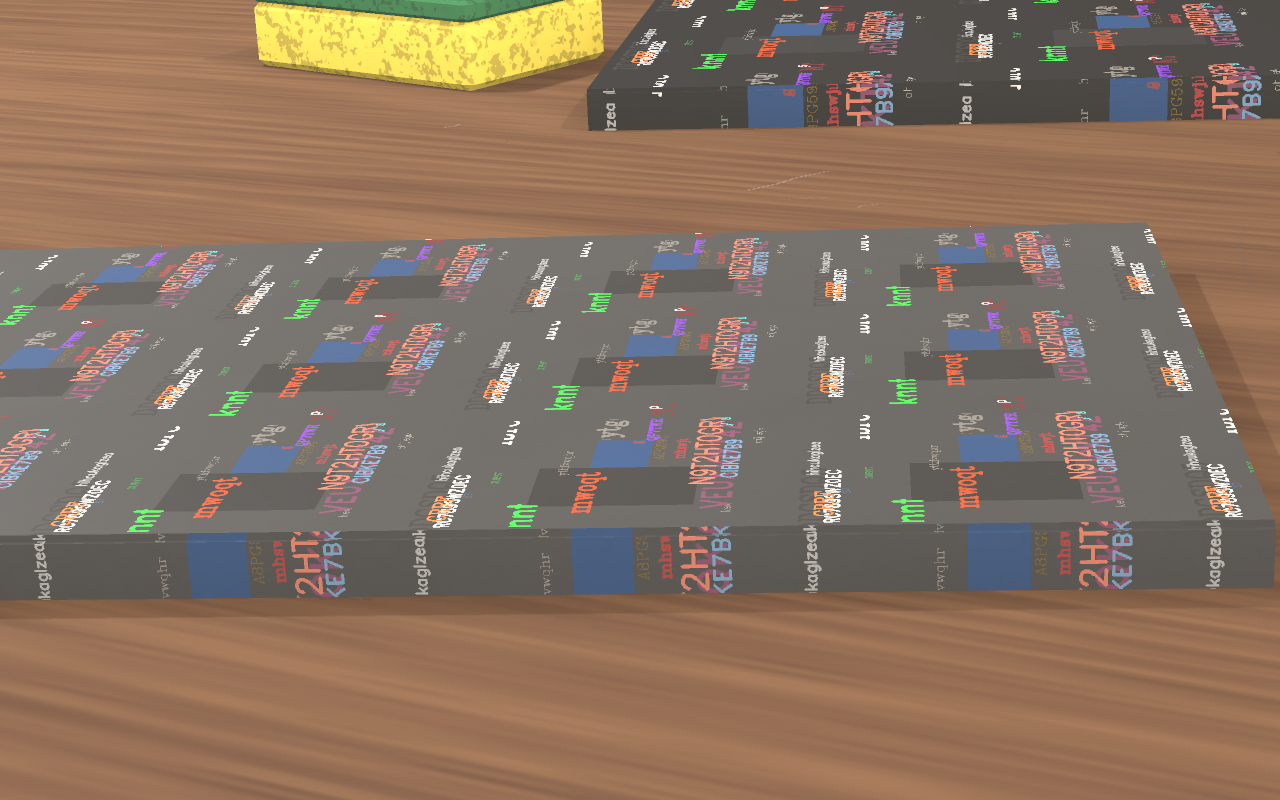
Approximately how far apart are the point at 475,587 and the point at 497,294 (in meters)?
0.121

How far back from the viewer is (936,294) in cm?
44.5

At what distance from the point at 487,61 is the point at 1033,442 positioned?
358mm

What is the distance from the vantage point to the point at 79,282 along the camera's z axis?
48.2 cm

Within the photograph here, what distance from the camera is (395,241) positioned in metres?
0.500

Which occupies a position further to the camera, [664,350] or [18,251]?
[18,251]

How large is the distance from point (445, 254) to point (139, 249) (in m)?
0.065

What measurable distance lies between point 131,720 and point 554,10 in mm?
430

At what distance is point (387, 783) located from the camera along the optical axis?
0.964 ft

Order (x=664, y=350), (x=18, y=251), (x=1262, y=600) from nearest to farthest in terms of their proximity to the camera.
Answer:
(x=1262, y=600), (x=664, y=350), (x=18, y=251)

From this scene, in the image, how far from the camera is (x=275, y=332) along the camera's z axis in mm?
442

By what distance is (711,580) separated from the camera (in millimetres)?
343

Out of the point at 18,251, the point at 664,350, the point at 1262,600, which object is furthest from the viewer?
the point at 18,251

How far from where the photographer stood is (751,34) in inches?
27.54

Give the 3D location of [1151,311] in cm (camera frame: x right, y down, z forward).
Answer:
(8.9, -1.5, 42.9)

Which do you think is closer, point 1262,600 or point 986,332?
point 1262,600

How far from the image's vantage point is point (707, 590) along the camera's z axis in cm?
34.4

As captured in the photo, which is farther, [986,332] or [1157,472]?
[986,332]

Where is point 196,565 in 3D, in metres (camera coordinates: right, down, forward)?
(-0.063, 0.023, 0.349)

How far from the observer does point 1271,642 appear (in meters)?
0.320

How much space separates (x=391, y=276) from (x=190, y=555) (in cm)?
13.5

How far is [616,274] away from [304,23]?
0.291 meters

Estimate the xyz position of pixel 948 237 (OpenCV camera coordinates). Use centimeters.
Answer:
(6.0, -3.2, 48.3)
